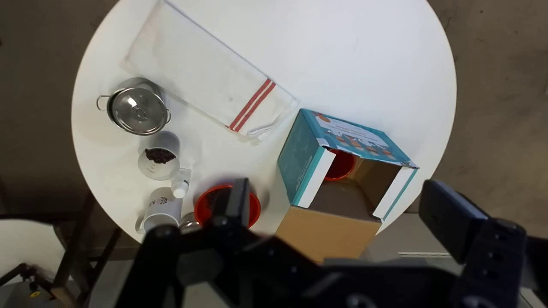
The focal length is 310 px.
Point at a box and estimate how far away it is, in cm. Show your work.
Location: (339, 208)
Edge pixels: (280, 152), (383, 218)
Apparent span = √((383 - 280)² + (218 - 152)²) = 122 px
Actual span ≈ 28.5 cm
Distance = focal length × actual span / apparent span = 310 × 28.5 / 122 = 72.4 cm
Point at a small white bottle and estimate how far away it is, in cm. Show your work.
Location: (180, 179)
Edge pixels: (177, 198), (181, 168)
Apparent span = √((181 - 177)² + (198 - 168)²) = 30 px
Actual span ≈ 7.5 cm
Distance = focal length × actual span / apparent span = 310 × 7.5 / 30 = 77.5 cm
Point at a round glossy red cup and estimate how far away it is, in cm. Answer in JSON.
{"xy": [202, 208], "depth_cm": 78.8}
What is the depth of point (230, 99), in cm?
68.3
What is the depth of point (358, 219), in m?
0.71
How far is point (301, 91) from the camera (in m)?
0.70
